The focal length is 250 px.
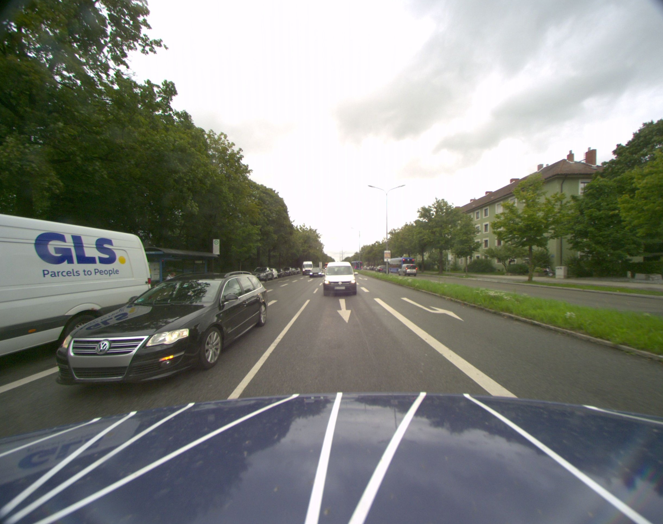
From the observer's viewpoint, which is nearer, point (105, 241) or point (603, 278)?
point (105, 241)

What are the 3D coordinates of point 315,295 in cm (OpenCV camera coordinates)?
(-88, 193, 1414)

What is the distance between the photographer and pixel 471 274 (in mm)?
36593

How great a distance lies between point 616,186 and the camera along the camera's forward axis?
68.5 feet

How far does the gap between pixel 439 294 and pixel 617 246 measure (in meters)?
19.9

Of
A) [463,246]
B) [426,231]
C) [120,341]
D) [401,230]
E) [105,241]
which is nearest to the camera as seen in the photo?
[120,341]

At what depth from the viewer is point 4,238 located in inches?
168

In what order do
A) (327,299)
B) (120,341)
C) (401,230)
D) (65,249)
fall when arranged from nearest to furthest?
(120,341), (65,249), (327,299), (401,230)

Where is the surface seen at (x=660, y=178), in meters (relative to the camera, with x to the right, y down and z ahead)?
(14.92, -3.76, 10.70)

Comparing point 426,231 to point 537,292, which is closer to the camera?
point 537,292

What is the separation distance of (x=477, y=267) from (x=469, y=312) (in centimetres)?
3817

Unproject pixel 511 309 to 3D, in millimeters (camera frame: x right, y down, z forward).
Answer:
(5208, 1376, 6897)

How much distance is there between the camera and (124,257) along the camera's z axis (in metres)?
6.48

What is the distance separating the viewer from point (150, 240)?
88.7 feet

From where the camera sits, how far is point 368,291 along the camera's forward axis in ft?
51.4

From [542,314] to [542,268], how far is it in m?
32.7

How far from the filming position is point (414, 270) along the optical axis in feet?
115

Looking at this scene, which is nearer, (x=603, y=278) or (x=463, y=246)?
(x=603, y=278)

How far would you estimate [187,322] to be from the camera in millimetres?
3678

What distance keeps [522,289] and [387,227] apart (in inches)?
546

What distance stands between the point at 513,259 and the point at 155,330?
3800 cm

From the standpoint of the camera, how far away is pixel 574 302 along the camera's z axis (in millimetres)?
10901

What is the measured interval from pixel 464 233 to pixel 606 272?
43.6ft
